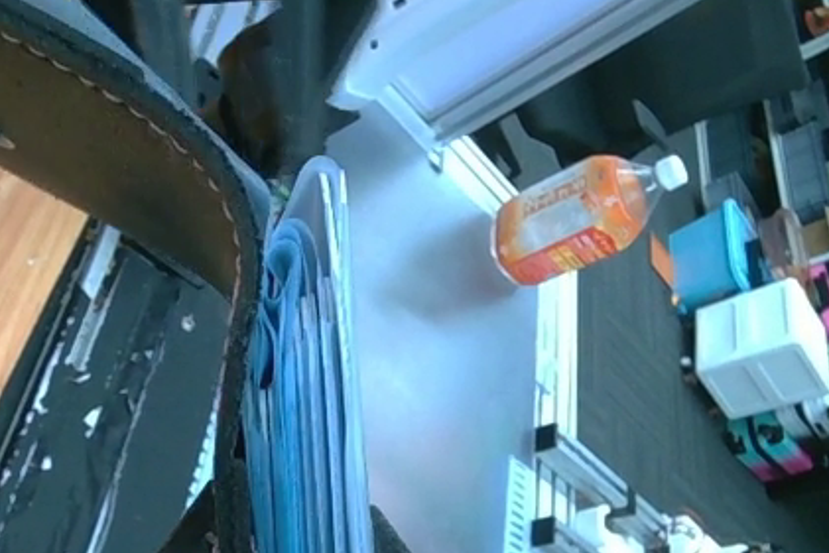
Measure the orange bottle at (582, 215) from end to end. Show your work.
True size ≈ 20.8 cm
Opposite edges: (495, 259), (683, 165)
Size in pixels = √((683 - 495)² + (259 - 165)²) = 210 px
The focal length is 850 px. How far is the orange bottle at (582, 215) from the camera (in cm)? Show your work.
Depth = focal length × true size / size in pixels = 850 × 20.8 / 210 = 84.2 cm
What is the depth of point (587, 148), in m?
2.393
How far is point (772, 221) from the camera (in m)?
4.314
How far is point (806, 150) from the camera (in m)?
4.526
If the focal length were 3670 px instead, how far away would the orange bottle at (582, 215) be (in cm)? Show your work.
Depth = focal length × true size / size in pixels = 3670 × 20.8 / 210 = 363.5 cm
